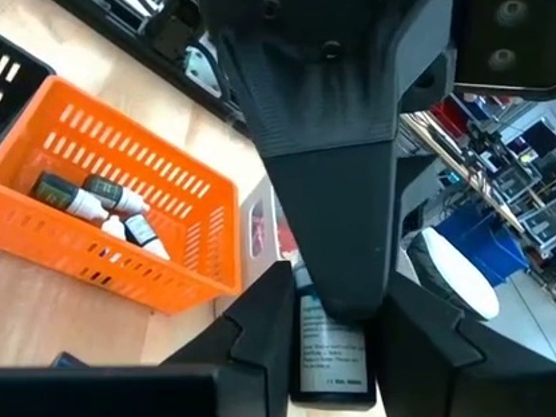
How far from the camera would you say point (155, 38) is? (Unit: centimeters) ~46.4 cm
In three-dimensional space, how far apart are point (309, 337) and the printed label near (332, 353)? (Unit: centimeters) ~0.6 cm
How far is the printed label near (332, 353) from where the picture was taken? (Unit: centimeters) ~8.6 cm
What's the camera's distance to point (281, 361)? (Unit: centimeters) ~7.3 cm
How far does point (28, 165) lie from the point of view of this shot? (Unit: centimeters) ~28.6 cm
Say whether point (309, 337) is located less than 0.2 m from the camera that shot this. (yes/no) yes
